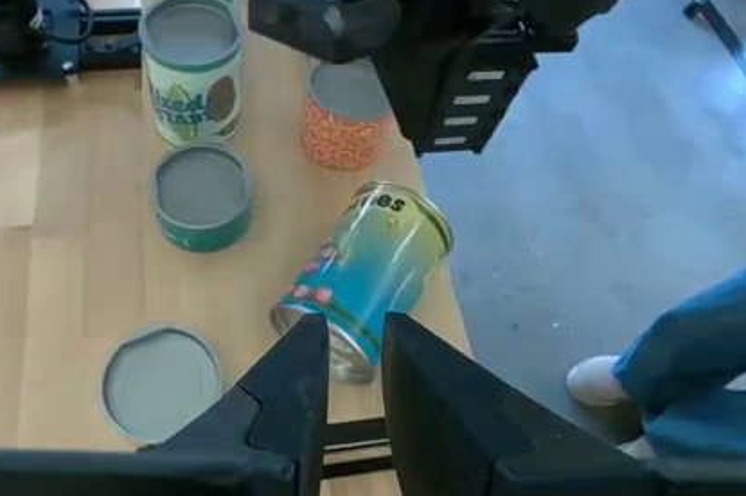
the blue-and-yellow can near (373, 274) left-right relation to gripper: Right.
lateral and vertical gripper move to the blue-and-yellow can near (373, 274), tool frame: Right: 31 millimetres / down: 72 millimetres.
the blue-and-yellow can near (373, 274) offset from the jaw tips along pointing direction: 193 millimetres.
